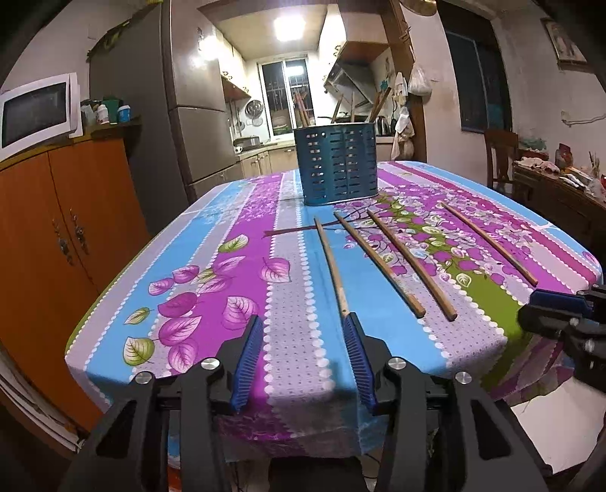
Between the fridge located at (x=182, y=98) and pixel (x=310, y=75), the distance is 3120 millimetres.
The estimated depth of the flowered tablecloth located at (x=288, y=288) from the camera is 216 millimetres.
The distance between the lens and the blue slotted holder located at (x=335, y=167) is 374 millimetres.
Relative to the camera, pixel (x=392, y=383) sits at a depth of 69 millimetres.
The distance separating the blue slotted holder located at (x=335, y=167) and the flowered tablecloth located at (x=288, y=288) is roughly 252 millimetres.
